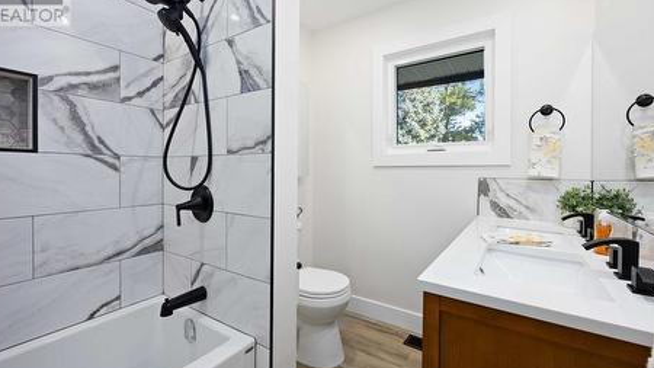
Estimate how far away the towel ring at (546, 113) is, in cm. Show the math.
Opposite edges: (528, 119), (566, 119)
Real size ≈ 22.6 cm
Apparent size = 566 − 528 = 38 px
Focal length ≈ 290 px
Depth = focal length × real size ÷ apparent size = 290 × 22.6 ÷ 38 = 172.5 cm
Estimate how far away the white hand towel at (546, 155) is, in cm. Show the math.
Opposite edges: (544, 132), (544, 178)
Real size ≈ 27.5 cm
Apparent size = 178 − 132 = 46 px
Depth = focal length × real size ÷ apparent size = 290 × 27.5 ÷ 46 = 173.4 cm
